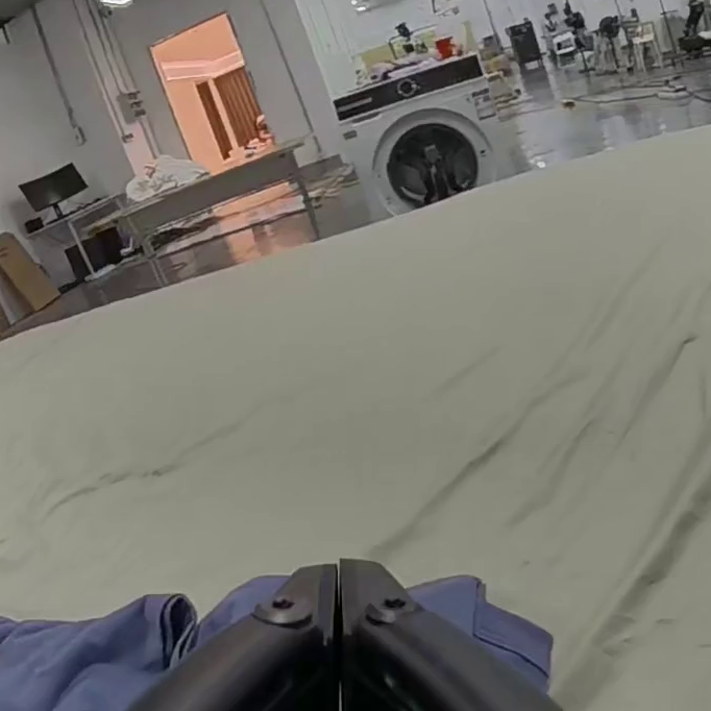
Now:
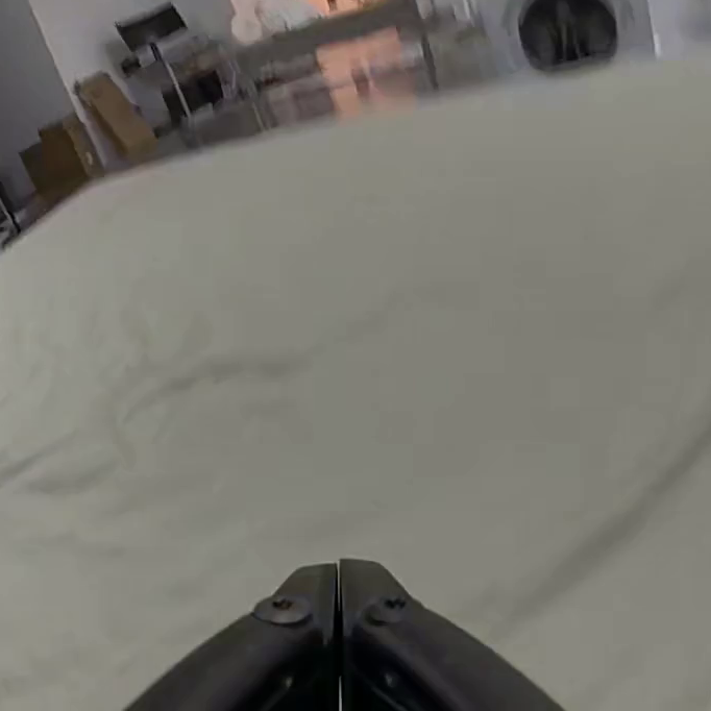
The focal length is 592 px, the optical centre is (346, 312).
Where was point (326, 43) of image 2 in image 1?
[219, 197]
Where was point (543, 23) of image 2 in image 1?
[411, 163]
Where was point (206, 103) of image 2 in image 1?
[107, 261]
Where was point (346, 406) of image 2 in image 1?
[211, 491]
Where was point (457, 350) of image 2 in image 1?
[295, 442]
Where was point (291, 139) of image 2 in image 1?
[179, 291]
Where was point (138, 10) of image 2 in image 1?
[40, 171]
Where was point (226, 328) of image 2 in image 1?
[121, 448]
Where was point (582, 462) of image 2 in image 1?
[380, 503]
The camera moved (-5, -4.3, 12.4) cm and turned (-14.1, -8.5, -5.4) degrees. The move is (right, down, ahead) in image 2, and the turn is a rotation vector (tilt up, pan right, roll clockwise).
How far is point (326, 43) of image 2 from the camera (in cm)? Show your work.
Same point in image 1: (219, 197)
Lens distortion: too large to triangulate
Depth by eye ≈ 206.6 cm
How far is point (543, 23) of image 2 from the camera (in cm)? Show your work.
Same point in image 1: (411, 163)
Lens distortion: too large to triangulate
Depth by eye ≈ 189.1 cm
